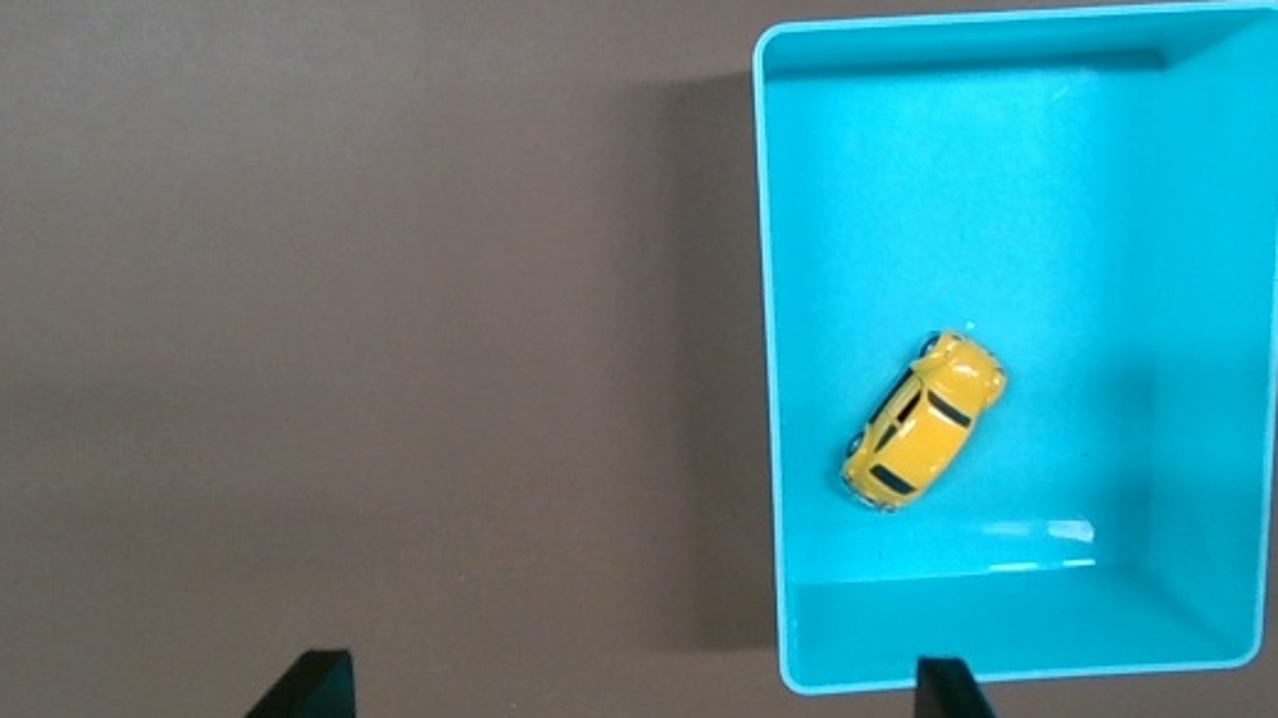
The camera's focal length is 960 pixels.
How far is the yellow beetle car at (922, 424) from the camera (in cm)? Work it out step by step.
Actual span ≈ 10.9 cm
Edge pixels: (864, 502), (981, 346)
Span in the image = √((981 − 864)² + (502 − 346)²) = 195 px
Depth = focal length × actual span ÷ span in the image = 960 × 10.9 ÷ 195 = 53.7 cm
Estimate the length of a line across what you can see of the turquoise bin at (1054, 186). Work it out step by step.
Actual span ≈ 32.5 cm
Edge pixels: (1024, 14), (1052, 675)
Span in the image = √((1052 − 1024)² + (675 − 14)²) = 662 px
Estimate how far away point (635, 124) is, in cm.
51.9
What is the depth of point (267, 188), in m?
0.521
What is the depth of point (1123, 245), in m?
0.539
